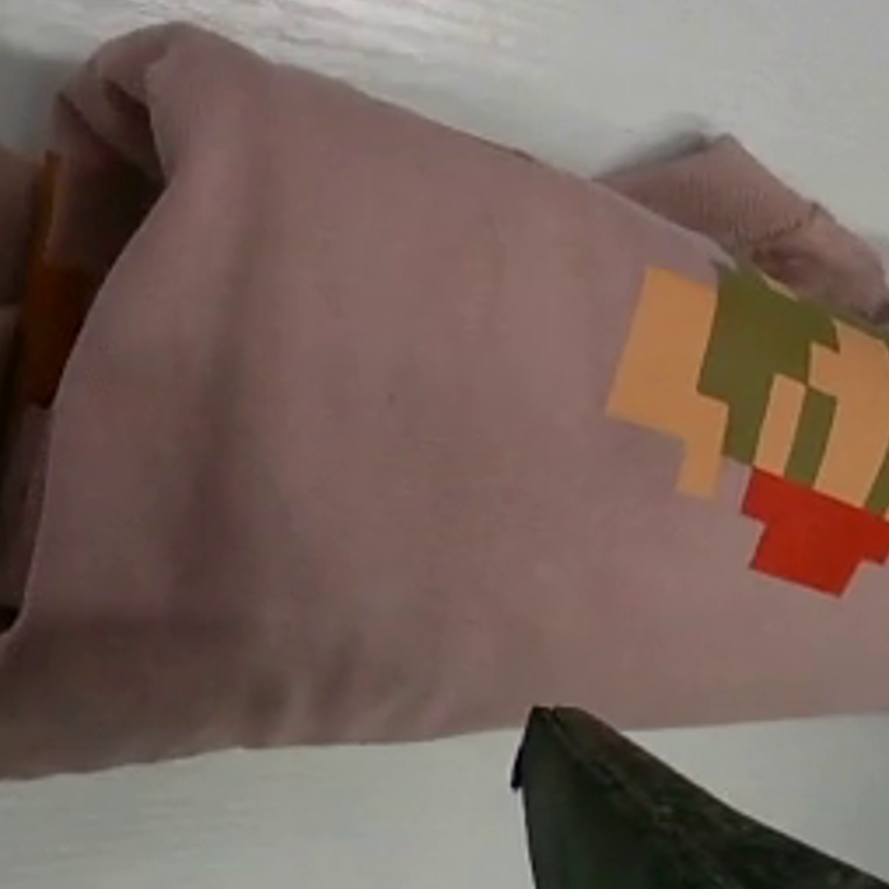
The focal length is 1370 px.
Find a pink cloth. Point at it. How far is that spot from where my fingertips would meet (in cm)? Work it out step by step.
Where the fingertips would meet: pixel (208, 732), depth ~ 14.9 cm
Pink cloth: pixel (435, 439), depth ~ 17.2 cm
Forward = object depth - fingertip depth = 17.2 - 14.9 = 2.3 cm
Right of the fingertips ~ 2.8 cm
Down from the fingertips ~ -3.4 cm
Total distance = sqrt(forward**2 + right**2 + down**2) = sqrt(2.3**2 + 2.8**2 + (-3.4)**2) = 5.0 cm
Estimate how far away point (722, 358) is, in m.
0.195
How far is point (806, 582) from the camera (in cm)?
22.5
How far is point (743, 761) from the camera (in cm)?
32.3
